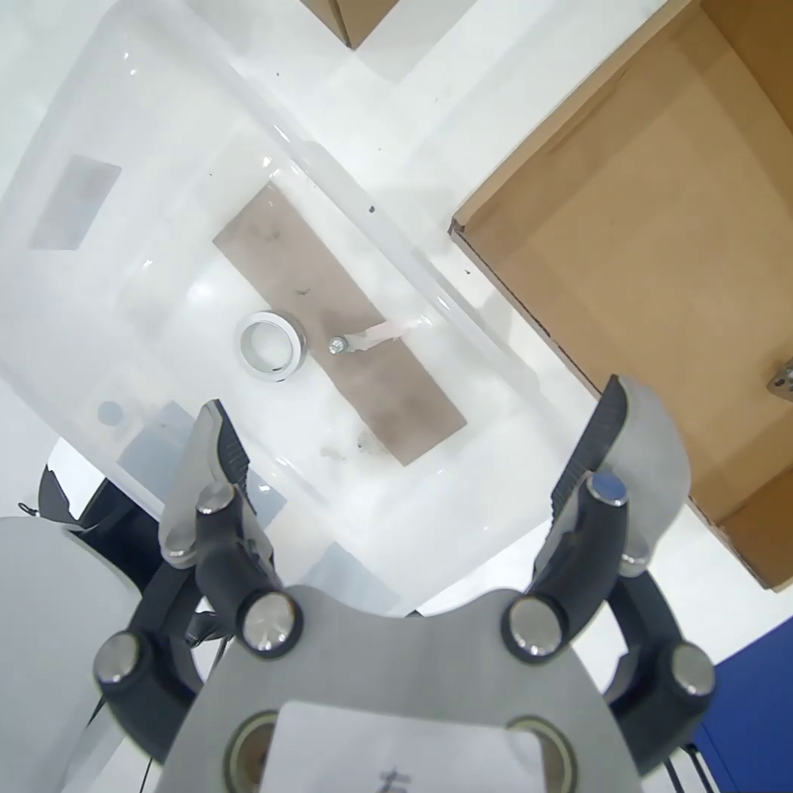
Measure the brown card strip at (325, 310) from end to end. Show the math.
True size ≈ 21.9 cm
Endpoints: (242, 210), (437, 444)
Size in the image = √((437 − 242)² + (444 − 210)²) = 305 px
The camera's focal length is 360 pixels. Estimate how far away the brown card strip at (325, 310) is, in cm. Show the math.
Distance from the camera = focal length × true size ÷ size in the image = 360 × 21.9 ÷ 305 = 25.8 cm
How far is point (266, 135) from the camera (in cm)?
22.7
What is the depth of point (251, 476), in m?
0.295
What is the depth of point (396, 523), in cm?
29.9
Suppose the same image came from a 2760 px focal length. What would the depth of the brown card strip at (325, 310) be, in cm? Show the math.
Distance from the camera = focal length × true size ÷ size in the image = 2760 × 21.9 ÷ 305 = 198.2 cm
